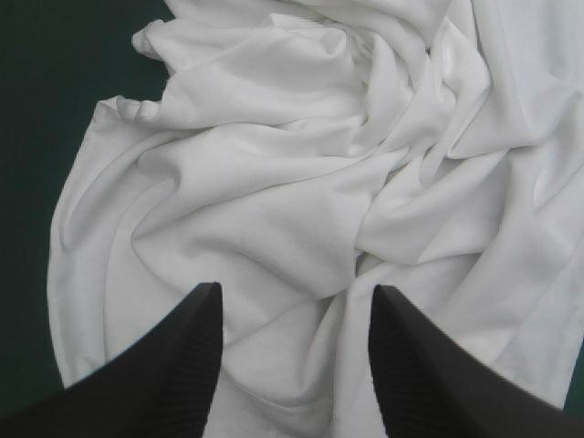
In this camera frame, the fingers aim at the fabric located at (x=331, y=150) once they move up.
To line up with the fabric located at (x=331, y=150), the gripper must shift right.
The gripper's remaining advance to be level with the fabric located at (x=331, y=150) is 5 inches.
